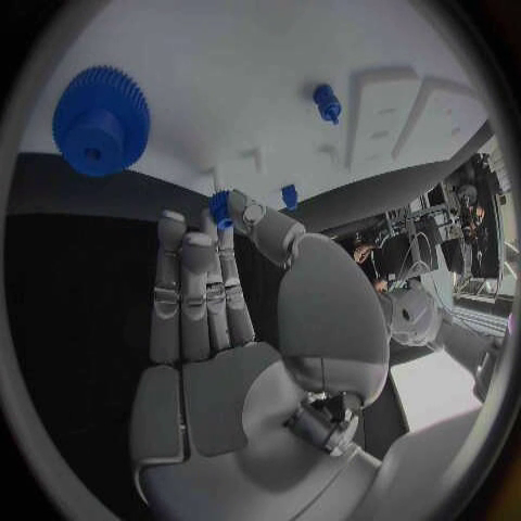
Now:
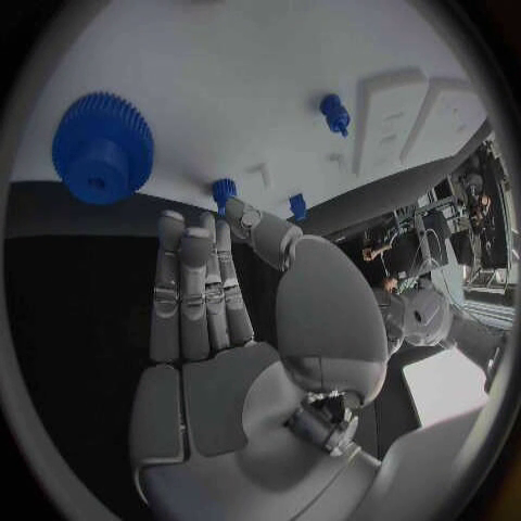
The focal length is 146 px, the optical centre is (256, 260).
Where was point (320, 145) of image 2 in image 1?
[313, 136]
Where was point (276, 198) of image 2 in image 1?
[268, 186]
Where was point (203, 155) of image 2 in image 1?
[198, 136]
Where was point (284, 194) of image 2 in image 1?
[277, 183]
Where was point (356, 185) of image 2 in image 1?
[348, 180]
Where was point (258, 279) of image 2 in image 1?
[249, 272]
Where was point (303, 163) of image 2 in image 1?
[295, 152]
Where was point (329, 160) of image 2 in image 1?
[321, 151]
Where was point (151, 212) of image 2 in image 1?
[143, 192]
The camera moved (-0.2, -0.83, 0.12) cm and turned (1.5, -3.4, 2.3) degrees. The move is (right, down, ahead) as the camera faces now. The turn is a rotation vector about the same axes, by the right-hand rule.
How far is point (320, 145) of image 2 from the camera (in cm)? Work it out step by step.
In image 1: (313, 136)
Lens distortion: too large to triangulate
Estimated depth ≈ 10.0 cm
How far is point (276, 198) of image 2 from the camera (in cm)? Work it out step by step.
In image 1: (268, 186)
Lens distortion: too large to triangulate
Estimated depth ≈ 17.7 cm
